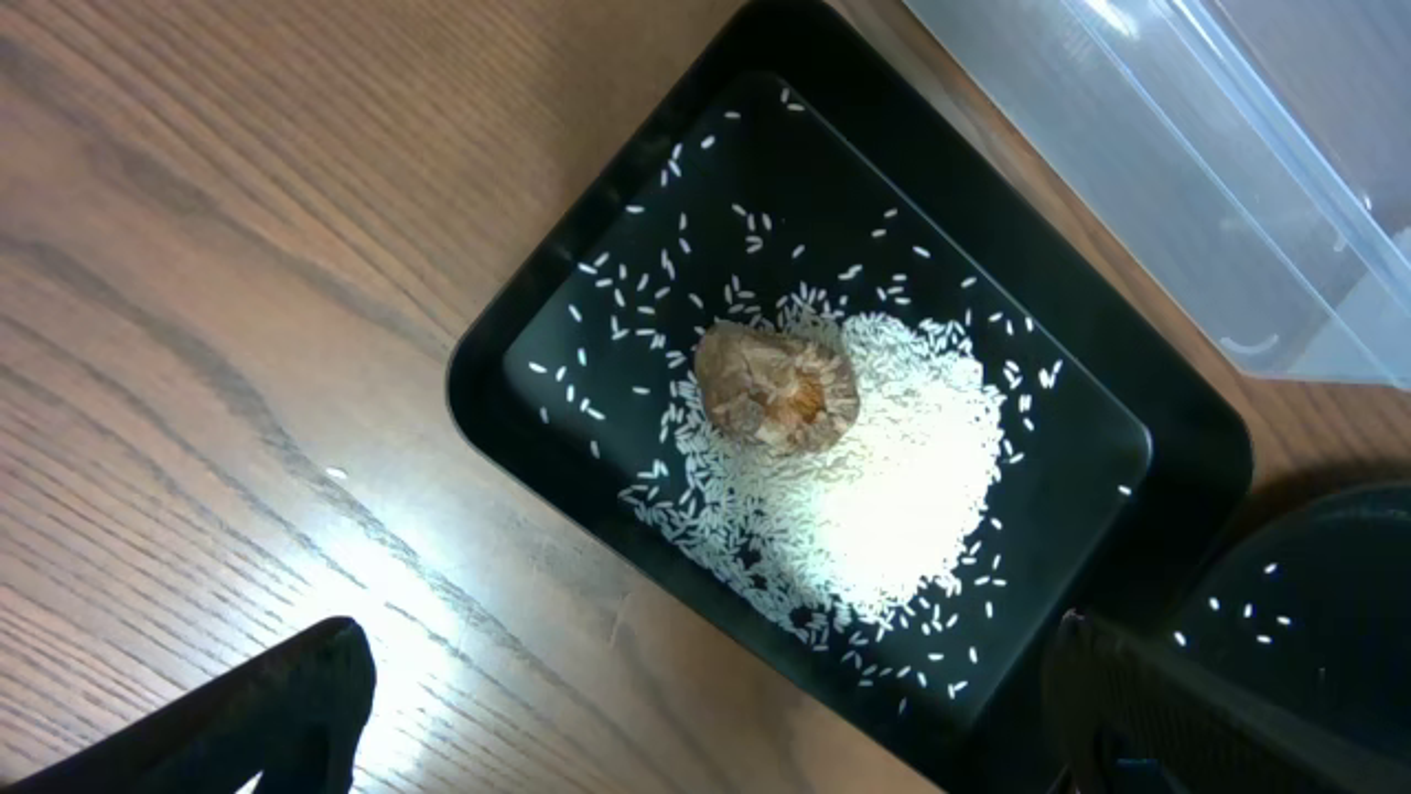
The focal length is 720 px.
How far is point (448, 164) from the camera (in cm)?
25.5
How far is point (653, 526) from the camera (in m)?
0.273
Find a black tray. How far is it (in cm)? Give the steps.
Location: (825, 162)
Endpoints: (596, 184), (1147, 625)
Span in pixels = √((1147 − 596)² + (625 − 184)²) = 706 px
True span ≈ 28.8 cm
Depth = focal length × true span ÷ span in pixels = 720 × 28.8 ÷ 706 = 29.4 cm
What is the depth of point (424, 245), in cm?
25.4
